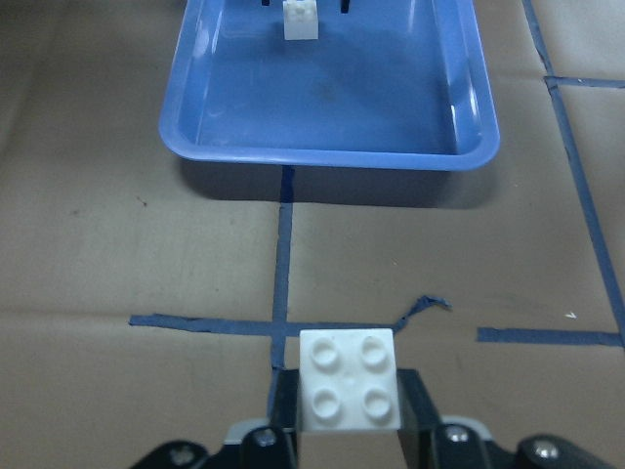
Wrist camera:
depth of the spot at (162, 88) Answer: 41.3 centimetres.
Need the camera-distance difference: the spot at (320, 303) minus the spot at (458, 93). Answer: -7.6 centimetres.
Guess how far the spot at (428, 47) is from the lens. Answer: 44.2 centimetres.
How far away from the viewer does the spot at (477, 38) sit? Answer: 40.1 centimetres.
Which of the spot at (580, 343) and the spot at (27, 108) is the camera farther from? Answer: The spot at (27, 108).
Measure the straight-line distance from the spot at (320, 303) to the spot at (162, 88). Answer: 25.0 centimetres.
